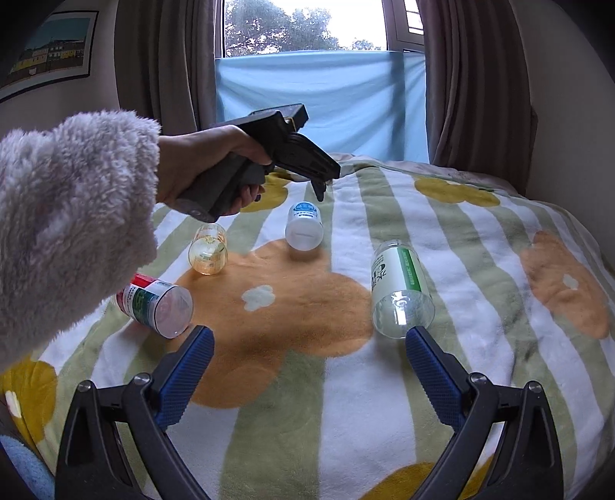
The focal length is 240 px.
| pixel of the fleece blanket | <384, 384> |
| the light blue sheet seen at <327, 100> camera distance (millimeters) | 919 |
